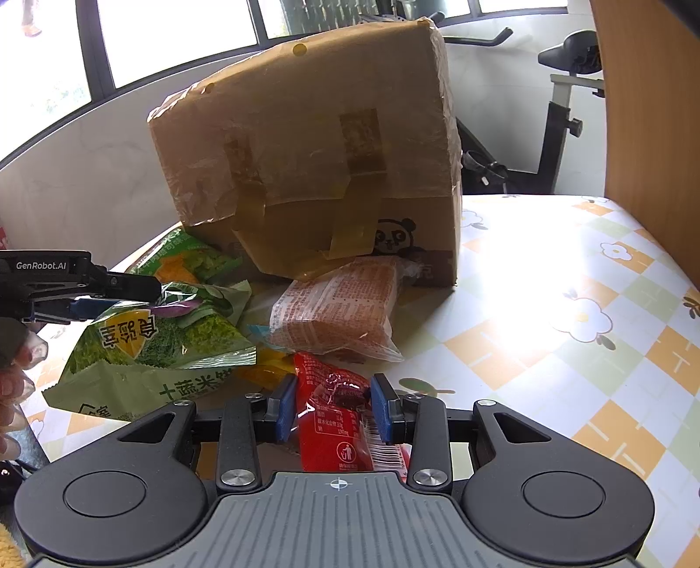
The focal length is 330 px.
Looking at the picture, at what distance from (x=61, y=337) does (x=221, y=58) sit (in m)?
1.267

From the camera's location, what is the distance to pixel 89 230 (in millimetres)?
967

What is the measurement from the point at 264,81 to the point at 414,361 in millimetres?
232

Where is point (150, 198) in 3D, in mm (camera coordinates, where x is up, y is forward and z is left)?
(410, 1051, 711)

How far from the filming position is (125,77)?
0.882 m

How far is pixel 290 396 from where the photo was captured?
0.115 metres

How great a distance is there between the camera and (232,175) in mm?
266

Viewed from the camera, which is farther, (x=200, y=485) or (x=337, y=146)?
(x=337, y=146)

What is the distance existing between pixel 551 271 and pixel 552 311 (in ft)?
0.207

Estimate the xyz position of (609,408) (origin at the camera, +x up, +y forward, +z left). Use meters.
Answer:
(-0.061, 0.137, -0.162)

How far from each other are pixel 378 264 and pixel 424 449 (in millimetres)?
180

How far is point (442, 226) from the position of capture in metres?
0.237

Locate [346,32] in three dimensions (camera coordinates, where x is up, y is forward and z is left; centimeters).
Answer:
(18.8, 16.6, -0.6)

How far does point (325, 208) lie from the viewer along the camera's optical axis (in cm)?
25.6

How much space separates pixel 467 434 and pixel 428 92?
0.204 meters

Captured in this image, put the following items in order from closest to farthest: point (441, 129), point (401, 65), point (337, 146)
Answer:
point (401, 65) < point (441, 129) < point (337, 146)

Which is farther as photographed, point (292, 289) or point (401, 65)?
point (292, 289)

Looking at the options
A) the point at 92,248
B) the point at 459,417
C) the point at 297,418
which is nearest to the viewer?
the point at 459,417

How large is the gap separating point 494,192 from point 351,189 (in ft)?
2.493

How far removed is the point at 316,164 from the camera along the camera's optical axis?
0.771ft

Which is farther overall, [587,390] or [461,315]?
[461,315]

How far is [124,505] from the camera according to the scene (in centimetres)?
4.2

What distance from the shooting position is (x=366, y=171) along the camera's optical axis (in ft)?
0.746
